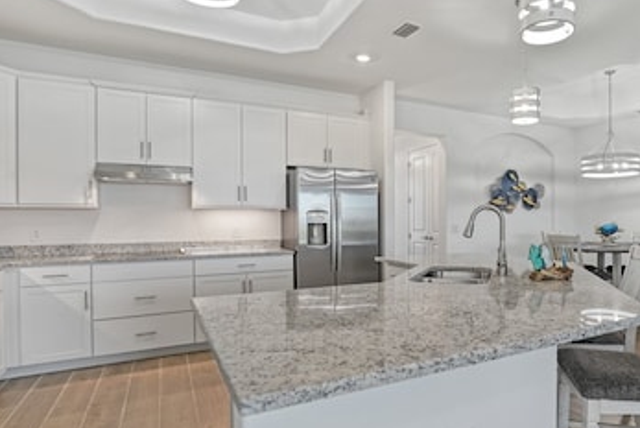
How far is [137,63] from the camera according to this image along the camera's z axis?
462 cm

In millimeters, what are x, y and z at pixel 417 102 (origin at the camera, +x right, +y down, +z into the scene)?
(1282, -1411, 5615)

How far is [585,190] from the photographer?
6.47 metres

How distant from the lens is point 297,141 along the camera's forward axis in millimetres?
4723

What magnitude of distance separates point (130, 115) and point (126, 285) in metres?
1.45

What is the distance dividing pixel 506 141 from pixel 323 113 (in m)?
3.04

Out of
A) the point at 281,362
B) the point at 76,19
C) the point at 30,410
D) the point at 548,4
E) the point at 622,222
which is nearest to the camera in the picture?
the point at 281,362

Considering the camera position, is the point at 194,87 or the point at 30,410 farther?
the point at 194,87

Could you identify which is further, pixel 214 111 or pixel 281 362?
pixel 214 111

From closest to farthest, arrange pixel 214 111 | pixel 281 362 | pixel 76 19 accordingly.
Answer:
pixel 281 362, pixel 76 19, pixel 214 111

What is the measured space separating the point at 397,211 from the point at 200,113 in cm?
341

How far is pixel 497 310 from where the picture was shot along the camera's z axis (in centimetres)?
143

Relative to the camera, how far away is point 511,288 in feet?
6.17

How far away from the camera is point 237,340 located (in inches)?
49.0

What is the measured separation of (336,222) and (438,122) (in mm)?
2244

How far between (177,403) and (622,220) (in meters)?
6.09

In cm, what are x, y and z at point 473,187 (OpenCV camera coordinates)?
(215, -37, 596)

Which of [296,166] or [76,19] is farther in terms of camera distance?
[296,166]

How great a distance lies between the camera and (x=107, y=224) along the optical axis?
454 centimetres

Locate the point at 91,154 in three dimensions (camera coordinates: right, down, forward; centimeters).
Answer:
(-181, -49, 423)

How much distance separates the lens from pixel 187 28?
3.88m

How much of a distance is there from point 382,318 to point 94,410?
243cm

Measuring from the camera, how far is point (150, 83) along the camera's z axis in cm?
467
